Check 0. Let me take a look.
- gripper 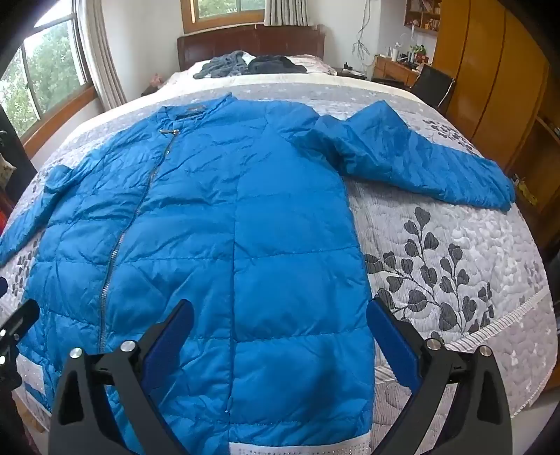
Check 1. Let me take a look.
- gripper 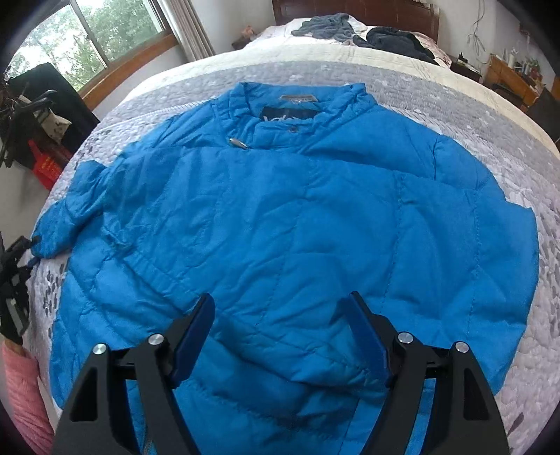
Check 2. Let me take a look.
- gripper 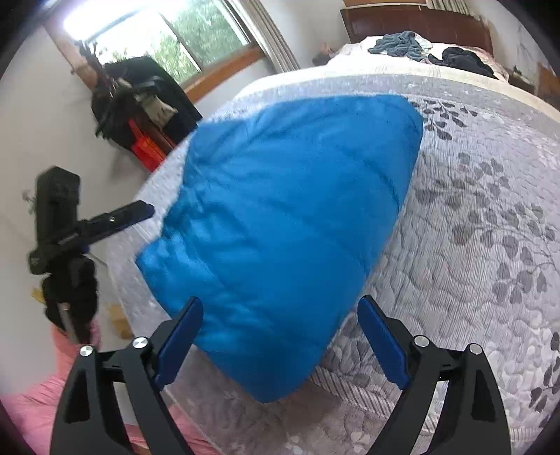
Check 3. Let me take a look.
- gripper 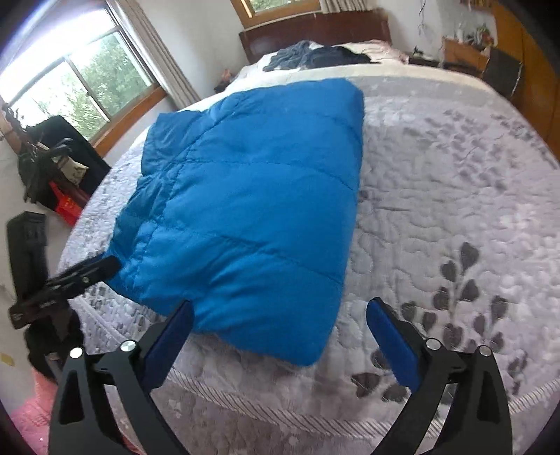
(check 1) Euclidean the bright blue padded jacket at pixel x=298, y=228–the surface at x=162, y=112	15.0 inches
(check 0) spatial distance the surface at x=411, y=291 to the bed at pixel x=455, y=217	5.8 inches
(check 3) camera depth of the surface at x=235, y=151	6.3 inches
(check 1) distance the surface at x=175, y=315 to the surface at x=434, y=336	6.8 inches
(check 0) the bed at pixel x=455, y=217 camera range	8.6 inches
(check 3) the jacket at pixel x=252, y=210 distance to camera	5.1 inches
